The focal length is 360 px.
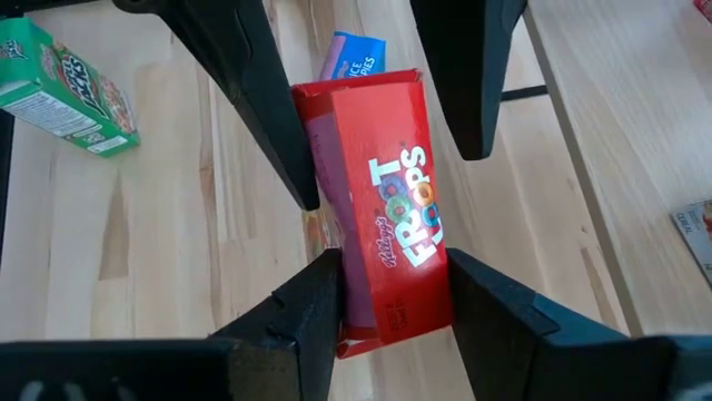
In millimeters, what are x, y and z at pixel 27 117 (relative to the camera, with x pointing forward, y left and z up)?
(305, 287, 71)

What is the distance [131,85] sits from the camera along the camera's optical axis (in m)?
0.421

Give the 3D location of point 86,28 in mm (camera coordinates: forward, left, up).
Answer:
(445, 346, 214)

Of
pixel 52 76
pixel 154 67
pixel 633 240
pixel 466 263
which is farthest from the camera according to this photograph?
pixel 154 67

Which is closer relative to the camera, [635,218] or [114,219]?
[635,218]

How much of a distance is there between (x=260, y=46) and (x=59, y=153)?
0.453 meters

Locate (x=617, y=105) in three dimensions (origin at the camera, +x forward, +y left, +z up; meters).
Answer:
(0.230, -0.163, 0.061)

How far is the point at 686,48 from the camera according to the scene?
23.8cm

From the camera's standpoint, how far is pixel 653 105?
22.9 cm

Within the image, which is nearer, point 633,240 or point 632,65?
point 633,240

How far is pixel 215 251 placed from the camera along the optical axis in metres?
0.367

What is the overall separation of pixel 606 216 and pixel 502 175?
166mm

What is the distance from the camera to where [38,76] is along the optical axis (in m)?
0.288

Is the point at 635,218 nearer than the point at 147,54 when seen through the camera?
Yes

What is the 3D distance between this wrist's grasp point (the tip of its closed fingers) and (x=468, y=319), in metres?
0.030

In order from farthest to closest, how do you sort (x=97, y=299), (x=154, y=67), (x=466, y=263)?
(x=154, y=67) → (x=97, y=299) → (x=466, y=263)

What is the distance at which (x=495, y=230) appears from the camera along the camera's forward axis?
36.1cm

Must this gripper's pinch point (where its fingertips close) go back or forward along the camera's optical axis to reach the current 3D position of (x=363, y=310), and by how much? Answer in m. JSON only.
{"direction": "back", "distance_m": 0.019}

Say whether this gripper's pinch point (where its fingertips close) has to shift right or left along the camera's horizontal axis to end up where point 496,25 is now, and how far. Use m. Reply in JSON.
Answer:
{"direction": "right", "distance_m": 0.027}

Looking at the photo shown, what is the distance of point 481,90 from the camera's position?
0.107m

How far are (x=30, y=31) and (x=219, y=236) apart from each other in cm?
23.2

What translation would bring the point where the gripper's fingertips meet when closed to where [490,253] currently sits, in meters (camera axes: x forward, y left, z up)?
(0.246, -0.114, -0.033)

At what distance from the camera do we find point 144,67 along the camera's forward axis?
1.401 feet

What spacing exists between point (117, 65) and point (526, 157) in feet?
1.590

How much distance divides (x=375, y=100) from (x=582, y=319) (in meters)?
0.063

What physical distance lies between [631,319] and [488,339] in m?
0.184

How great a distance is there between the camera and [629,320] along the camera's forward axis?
205 millimetres
